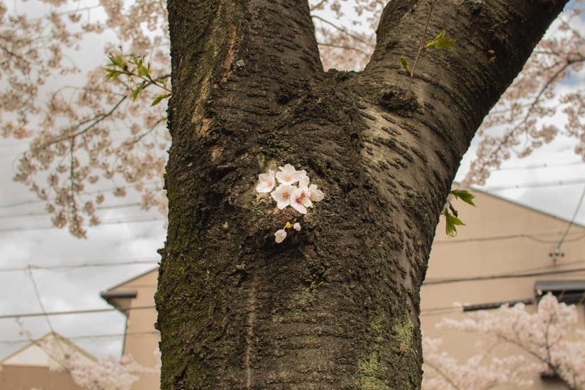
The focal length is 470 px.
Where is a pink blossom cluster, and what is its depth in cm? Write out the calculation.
Location: (289, 192)
Endpoints: (279, 166), (300, 229)
Size in the image = √((300 - 279)² + (229 - 166)²) = 66 px
Real size ≈ 7.6 cm
Depth = focal length × real size / size in the image = 470 × 7.6 / 66 = 54.1 cm
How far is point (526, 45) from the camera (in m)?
0.63
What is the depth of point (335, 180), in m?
0.55
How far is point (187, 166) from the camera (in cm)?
57.0
